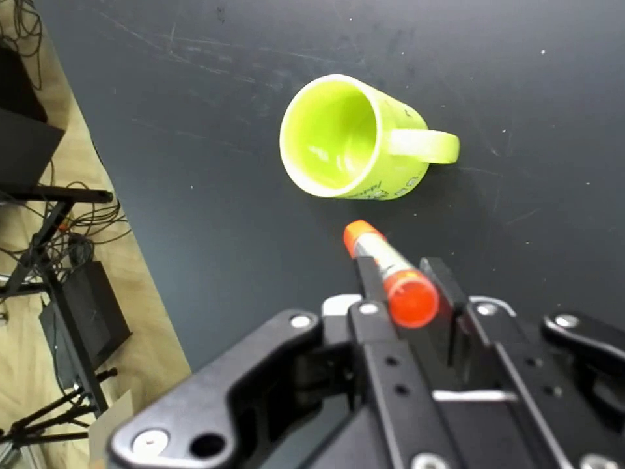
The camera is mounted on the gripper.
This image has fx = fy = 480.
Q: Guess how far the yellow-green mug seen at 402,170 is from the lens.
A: 35.6 cm
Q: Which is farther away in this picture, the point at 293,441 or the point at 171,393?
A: the point at 293,441
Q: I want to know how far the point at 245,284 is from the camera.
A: 52.6 cm
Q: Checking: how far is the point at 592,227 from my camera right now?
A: 33.3 cm
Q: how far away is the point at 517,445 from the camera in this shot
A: 8.3 cm
